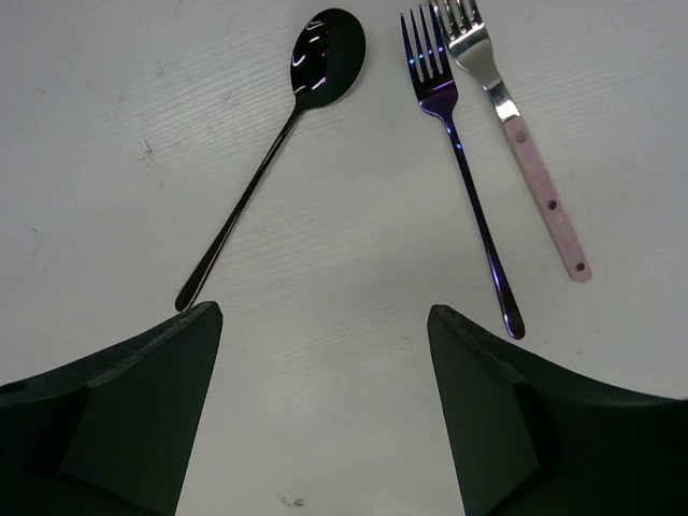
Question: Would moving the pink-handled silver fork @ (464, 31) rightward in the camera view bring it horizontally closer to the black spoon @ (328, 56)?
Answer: no

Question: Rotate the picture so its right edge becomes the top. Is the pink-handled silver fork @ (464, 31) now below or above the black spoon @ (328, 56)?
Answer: above

